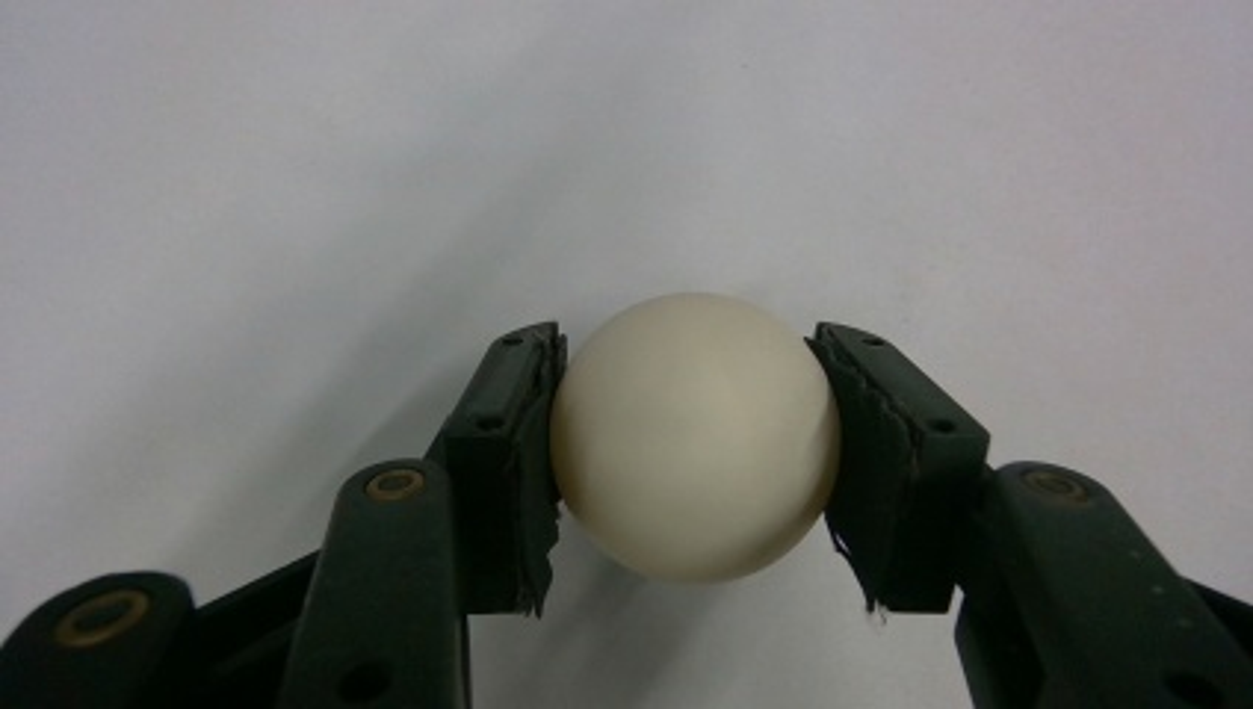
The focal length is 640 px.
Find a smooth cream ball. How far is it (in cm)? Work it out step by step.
Location: (692, 406)
Opposite edges: (554, 438), (837, 438)
Span in pixels = 837 − 554 = 283 px
Physical span ≈ 3.3 cm
Distance = focal length × physical span / span in pixels = 640 × 3.3 / 283 = 7.5 cm
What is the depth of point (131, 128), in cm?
13.7
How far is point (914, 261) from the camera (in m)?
0.140
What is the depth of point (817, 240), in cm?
13.9
